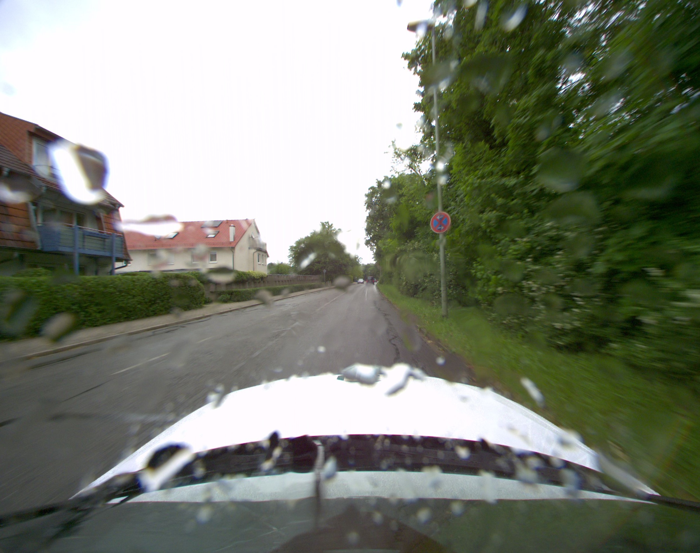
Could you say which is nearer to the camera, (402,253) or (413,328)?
(413,328)

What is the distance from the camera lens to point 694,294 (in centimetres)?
173

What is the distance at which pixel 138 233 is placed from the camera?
33.7 metres

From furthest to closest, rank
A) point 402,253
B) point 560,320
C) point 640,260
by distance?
1. point 402,253
2. point 560,320
3. point 640,260

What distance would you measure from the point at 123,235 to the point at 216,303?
640 centimetres

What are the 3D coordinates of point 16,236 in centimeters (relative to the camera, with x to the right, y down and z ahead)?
(-1332, -148, 1032)

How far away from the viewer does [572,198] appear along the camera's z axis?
3.47 metres

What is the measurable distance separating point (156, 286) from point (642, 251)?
50.0ft

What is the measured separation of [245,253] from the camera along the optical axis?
3369 centimetres

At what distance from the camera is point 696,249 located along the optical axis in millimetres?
2058

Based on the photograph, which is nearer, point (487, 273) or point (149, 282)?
point (487, 273)

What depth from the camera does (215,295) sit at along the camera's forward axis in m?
18.7

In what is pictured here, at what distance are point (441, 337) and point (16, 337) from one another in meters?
11.6

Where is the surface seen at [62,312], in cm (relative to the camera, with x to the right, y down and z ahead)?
(-947, 120, 848)

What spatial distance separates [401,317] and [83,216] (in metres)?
17.1

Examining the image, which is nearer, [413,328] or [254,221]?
[413,328]

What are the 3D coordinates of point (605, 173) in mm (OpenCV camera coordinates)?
(2787, -1116, 2908)

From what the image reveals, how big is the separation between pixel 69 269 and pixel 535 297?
19546 mm

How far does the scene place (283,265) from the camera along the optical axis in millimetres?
68730

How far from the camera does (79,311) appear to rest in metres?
9.06

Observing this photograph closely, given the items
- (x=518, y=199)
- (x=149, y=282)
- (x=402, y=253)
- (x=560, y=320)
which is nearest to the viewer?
(x=560, y=320)

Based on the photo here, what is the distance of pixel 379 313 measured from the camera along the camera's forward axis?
35.5 ft

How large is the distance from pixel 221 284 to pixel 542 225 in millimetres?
19178
